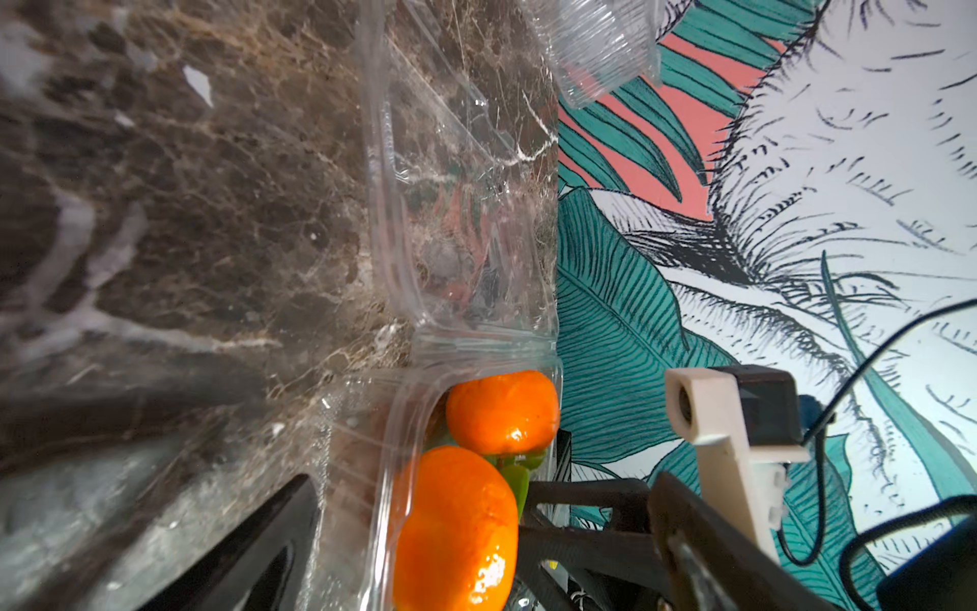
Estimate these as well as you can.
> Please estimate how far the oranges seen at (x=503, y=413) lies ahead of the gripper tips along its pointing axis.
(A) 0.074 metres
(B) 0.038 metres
(A) 0.074 metres
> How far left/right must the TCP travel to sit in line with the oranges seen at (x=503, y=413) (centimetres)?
right 1.2 centimetres
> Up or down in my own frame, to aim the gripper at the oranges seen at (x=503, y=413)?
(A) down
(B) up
(A) down
